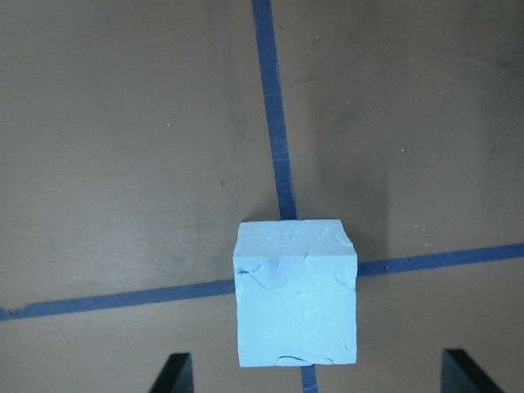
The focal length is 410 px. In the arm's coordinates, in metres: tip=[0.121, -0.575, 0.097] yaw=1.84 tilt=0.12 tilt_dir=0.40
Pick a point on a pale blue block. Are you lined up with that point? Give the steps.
Pale blue block: at (295, 267)
Spot straight below the gripper: (306, 310)
Gap right in the picture ≈ -0.005 m
Gap up in the picture ≈ 0.023 m
Picture right, in the arm's axes = (cos(yaw), sin(yaw)) = (cos(1.84), sin(1.84)) = (-0.266, 0.964)
Picture up, in the arm's axes = (-sin(yaw), cos(yaw)) = (-0.964, -0.266)
Move = gap right × picture right + gap up × picture up = -0.005 × (-0.266, 0.964) + 0.023 × (-0.964, -0.266) = (-0.021, -0.011) m
Target = tip + move = (0.121, -0.575) + (-0.021, -0.011) = (0.100, -0.586) m
Distance to move = √((-0.021)² + (-0.011)²) = 0.024 m
Lined up (within 0.02 m)? 0.024 ≥ 0.02, so no
